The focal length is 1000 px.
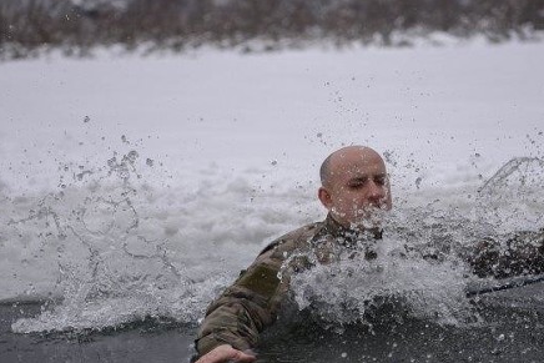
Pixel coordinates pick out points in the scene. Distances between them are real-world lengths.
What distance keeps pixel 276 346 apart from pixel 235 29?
59.0 ft

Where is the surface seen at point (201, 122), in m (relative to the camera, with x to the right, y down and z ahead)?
(-0.81, -0.68, 11.63)

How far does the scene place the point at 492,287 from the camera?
412 cm

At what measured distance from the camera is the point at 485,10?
72.1 feet

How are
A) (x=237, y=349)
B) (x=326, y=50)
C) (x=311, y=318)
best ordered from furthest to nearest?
(x=326, y=50), (x=311, y=318), (x=237, y=349)

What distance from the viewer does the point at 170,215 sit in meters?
6.32

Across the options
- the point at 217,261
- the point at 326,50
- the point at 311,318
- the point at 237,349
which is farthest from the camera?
the point at 326,50

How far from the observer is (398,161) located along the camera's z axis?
8.16 metres

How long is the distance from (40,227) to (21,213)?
472mm

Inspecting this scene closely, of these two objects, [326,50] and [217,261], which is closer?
[217,261]

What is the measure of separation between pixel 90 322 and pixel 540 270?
1.86 meters

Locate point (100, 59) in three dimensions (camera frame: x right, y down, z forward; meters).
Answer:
(-3.17, -2.26, 18.73)

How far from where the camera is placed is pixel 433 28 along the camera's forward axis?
2106 centimetres

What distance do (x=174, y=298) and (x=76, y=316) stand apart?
43 cm

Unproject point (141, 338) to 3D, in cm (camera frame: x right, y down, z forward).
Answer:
(-52, 62, 399)

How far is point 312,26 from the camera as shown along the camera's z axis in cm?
2117

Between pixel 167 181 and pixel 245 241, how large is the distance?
1.88 metres

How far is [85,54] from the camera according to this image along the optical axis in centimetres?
1914

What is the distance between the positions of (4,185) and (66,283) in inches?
99.5

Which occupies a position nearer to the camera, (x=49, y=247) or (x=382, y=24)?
(x=49, y=247)

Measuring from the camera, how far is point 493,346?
3470mm

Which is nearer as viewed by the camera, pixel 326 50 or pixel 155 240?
pixel 155 240

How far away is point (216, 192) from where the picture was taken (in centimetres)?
696
